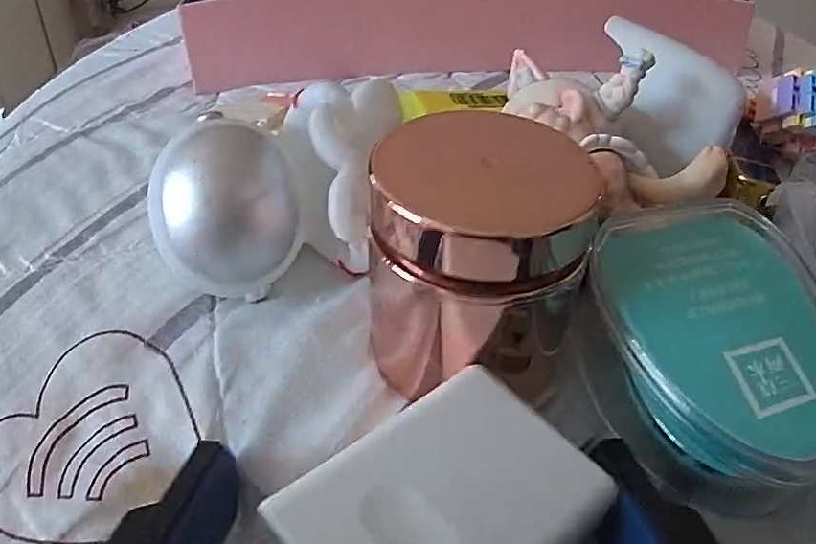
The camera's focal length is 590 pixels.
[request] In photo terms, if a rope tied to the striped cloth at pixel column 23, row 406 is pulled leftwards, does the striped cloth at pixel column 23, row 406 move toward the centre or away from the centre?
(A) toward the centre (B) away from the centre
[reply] B
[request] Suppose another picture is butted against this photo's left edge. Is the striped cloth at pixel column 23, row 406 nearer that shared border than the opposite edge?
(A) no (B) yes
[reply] B
